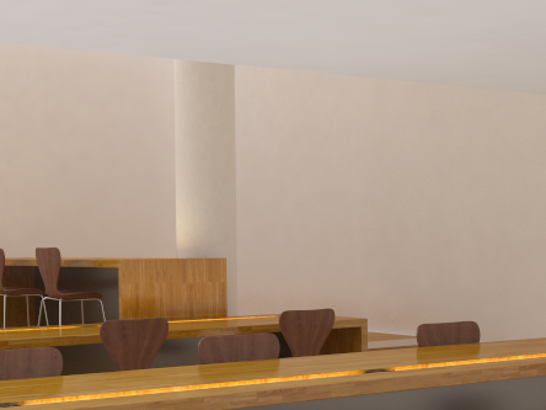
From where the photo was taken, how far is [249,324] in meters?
6.28

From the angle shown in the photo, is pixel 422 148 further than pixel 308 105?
No

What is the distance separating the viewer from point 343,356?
4401 millimetres

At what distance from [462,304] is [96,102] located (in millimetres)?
4491

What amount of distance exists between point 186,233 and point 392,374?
3956 millimetres

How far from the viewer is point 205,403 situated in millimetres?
3254

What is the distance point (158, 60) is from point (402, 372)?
25.1ft

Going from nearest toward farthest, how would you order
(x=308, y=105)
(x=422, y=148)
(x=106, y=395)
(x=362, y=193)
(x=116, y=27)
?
(x=116, y=27), (x=106, y=395), (x=422, y=148), (x=362, y=193), (x=308, y=105)

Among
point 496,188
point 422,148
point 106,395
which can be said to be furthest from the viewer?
point 422,148

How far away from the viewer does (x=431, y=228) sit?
8.07 m

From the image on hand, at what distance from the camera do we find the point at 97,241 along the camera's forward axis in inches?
415

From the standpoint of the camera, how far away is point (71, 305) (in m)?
8.95

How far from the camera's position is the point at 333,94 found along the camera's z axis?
29.7 feet

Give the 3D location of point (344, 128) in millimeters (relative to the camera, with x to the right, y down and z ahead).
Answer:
(579, -612, 8913)

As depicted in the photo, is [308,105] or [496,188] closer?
[496,188]

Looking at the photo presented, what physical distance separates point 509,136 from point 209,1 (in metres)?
6.83

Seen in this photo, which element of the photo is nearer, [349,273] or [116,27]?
[116,27]

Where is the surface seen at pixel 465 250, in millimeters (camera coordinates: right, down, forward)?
(1361, 326, 7777)

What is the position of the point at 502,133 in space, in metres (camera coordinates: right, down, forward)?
(1.55, -0.48, 7.52)

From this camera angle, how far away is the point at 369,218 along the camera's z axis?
8646mm

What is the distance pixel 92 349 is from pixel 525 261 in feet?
9.63

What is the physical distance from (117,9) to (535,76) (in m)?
0.57

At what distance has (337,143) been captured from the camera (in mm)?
8994
